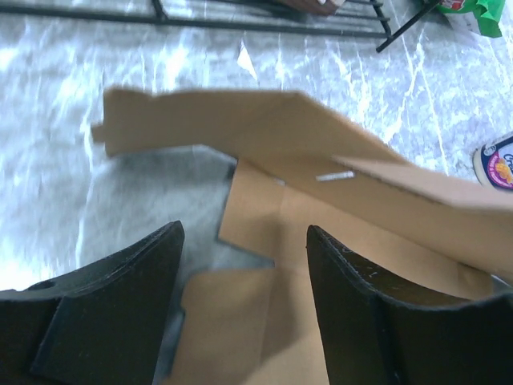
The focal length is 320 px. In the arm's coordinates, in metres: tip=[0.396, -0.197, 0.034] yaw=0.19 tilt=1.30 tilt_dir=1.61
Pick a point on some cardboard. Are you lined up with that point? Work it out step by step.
Cardboard: at (426, 224)
Going straight down, the gripper lands at: (226, 240)
Error right in the picture ~ 0.104 m
Error up in the picture ~ 0.013 m
Picture right, in the arm's axes = (cos(yaw), sin(yaw)) = (cos(0.19), sin(0.19)) = (0.982, 0.189)
Picture up, in the arm's axes = (-sin(yaw), cos(yaw)) = (-0.189, 0.982)
Move = error right * picture right + error up * picture up = 0.104 * (0.982, 0.189) + 0.013 * (-0.189, 0.982) = (0.100, 0.032) m
Goal = tip + move = (0.396, -0.197) + (0.100, 0.032) = (0.496, -0.165) m
Distance to move = sqrt(0.100**2 + 0.032**2) = 0.105 m
Lined up (within 0.02 m)? 0.105 >= 0.02, so no
